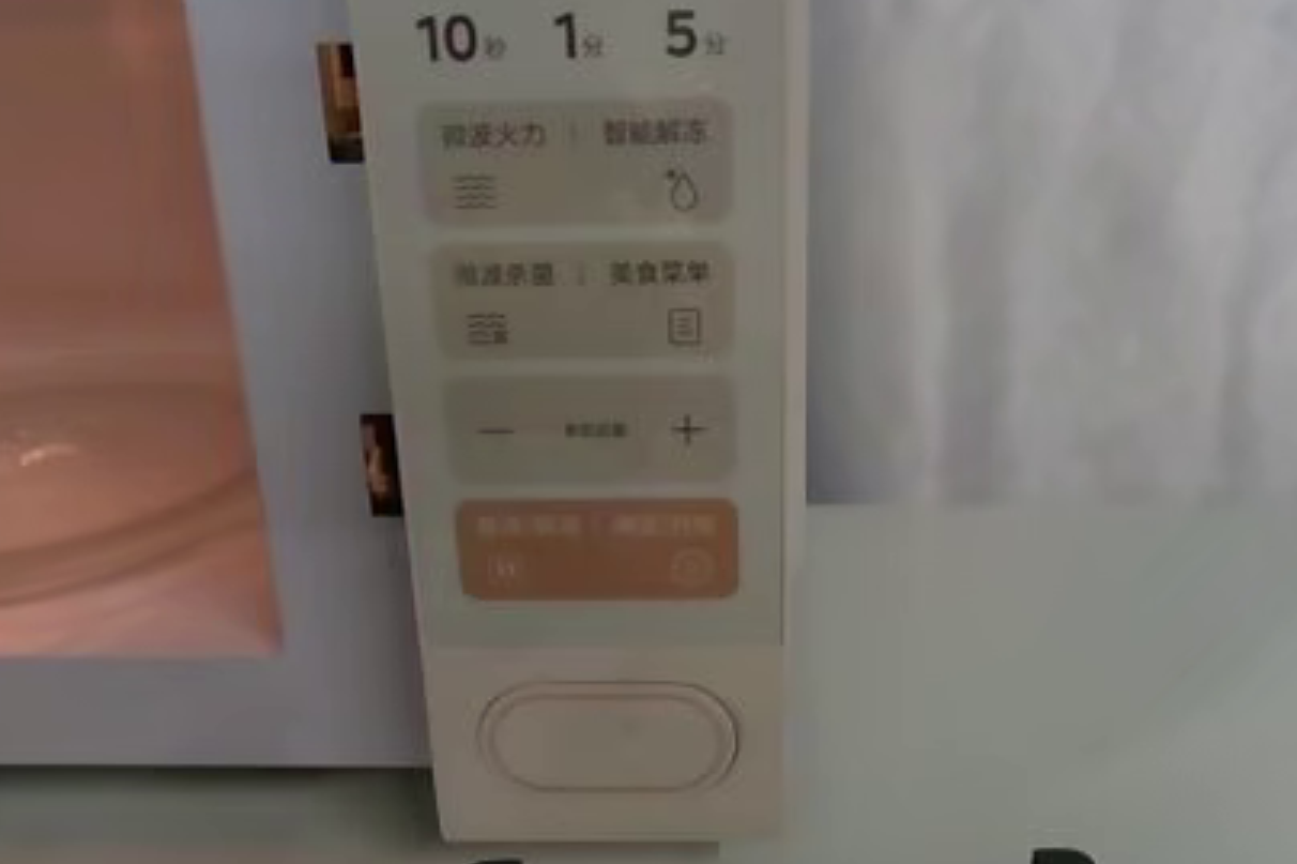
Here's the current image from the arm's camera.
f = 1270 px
Q: please estimate depth for the button located at column 585, row 737
[cm] Just the number.
A: 28.1
Q: How long is the button located at column 585, row 737 physically (cm)? Just the number.
A: 5.7
